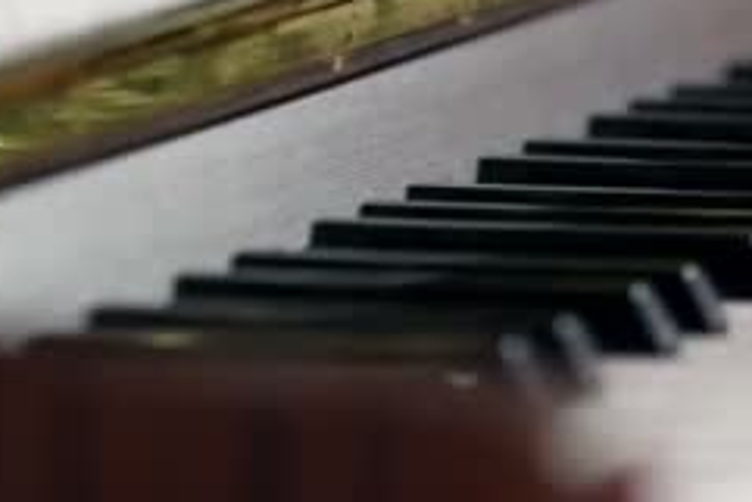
The object referred to as the black piano key @ (x=357, y=353) is roughly 9 cm long.
The camera sees the black piano key @ (x=357, y=353) at a depth of 79 cm.
